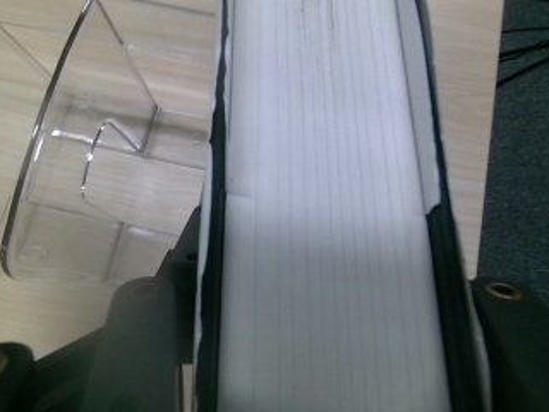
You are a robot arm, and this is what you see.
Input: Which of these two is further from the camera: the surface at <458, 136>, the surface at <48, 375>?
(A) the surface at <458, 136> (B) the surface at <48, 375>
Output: A
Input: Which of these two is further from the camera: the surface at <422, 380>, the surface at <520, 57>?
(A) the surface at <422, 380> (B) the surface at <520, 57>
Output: B
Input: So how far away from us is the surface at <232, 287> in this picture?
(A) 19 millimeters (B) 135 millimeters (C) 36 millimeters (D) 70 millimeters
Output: D
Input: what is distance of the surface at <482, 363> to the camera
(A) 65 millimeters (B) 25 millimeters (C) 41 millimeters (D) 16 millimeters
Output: A
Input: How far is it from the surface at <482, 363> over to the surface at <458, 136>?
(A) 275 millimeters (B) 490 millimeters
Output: A
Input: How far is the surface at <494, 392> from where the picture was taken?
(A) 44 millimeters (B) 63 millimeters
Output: B
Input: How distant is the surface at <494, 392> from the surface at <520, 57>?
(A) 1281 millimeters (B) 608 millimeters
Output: A
